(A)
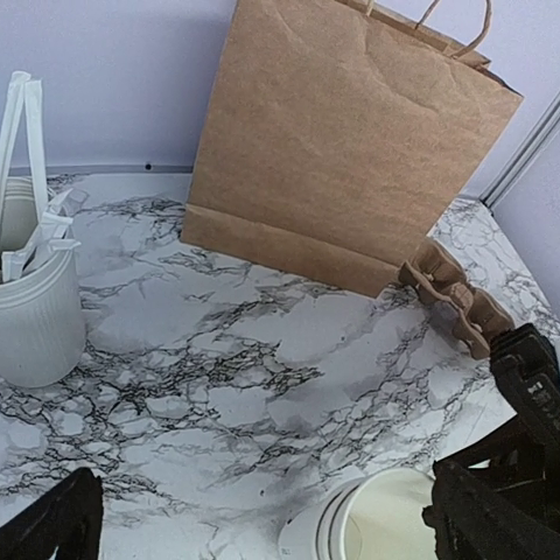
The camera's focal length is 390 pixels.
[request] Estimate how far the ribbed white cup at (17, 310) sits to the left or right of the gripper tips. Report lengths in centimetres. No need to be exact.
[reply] 16 centimeters left.
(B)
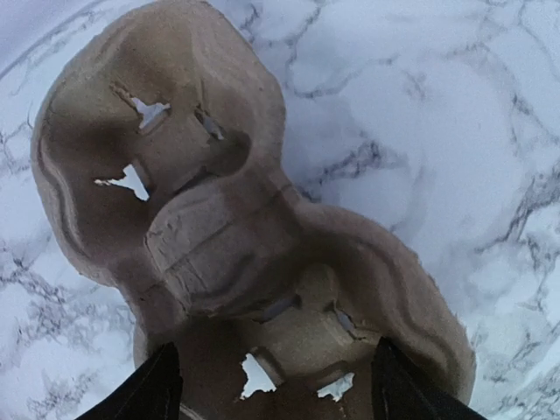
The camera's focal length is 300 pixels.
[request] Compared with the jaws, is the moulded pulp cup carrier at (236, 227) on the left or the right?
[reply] Left.
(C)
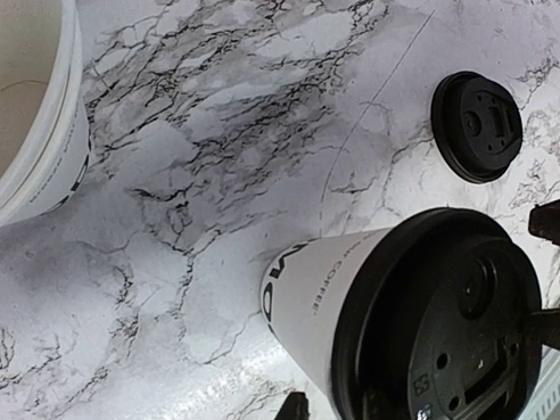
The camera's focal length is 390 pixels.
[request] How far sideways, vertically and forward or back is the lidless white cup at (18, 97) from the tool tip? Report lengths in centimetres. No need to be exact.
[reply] 17 centimeters left, 8 centimeters up and 10 centimeters forward.
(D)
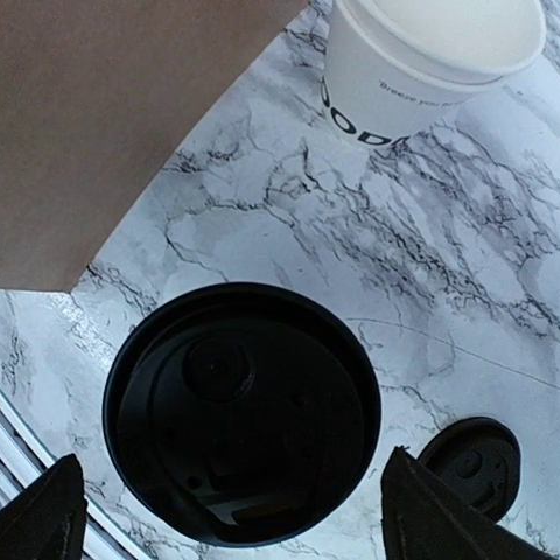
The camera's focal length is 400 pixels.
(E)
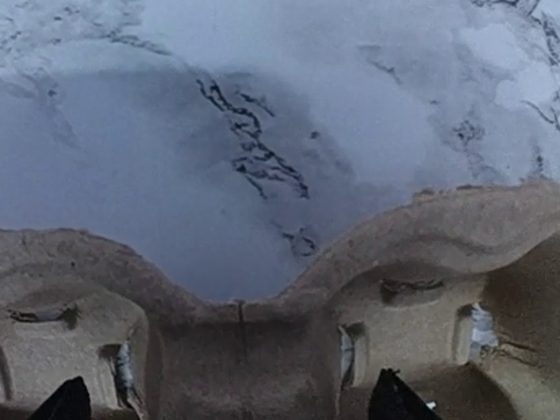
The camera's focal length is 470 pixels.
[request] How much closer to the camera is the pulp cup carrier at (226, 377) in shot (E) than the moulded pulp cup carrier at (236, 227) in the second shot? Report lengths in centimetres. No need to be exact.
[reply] 2 centimeters.
